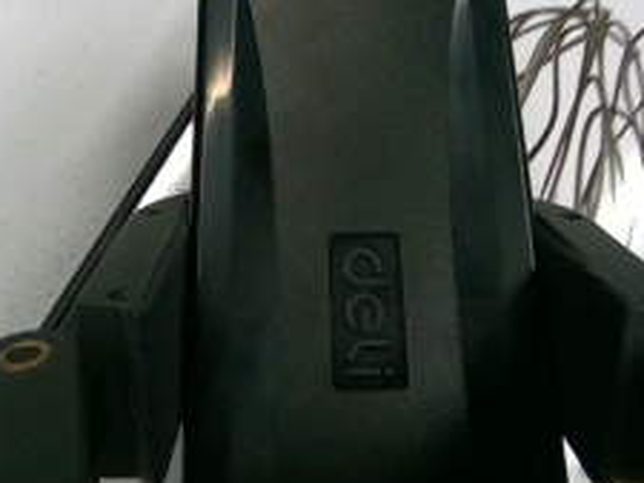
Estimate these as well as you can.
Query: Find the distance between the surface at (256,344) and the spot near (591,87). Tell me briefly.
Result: Around 11.6 centimeters, point to point.
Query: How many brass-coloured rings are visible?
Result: There is one brass-coloured ring, at the left edge.
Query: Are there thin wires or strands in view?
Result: Yes, a tangle of thin, dark strands is at the upper right.
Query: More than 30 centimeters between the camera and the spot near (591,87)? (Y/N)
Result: N
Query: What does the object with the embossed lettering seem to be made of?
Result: Black plastic
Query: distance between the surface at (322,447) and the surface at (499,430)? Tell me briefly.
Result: Approximately 2.1 centimeters.
